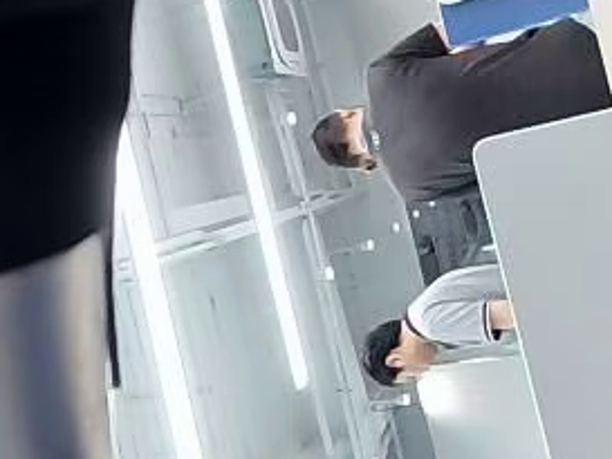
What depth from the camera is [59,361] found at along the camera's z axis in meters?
0.065

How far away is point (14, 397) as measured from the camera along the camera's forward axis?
6.3 centimetres

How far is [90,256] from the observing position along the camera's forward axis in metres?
0.065

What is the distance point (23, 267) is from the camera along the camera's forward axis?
60 mm

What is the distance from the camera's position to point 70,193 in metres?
0.061

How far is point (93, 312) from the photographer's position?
0.067 meters

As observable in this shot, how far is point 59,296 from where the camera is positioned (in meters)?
0.063
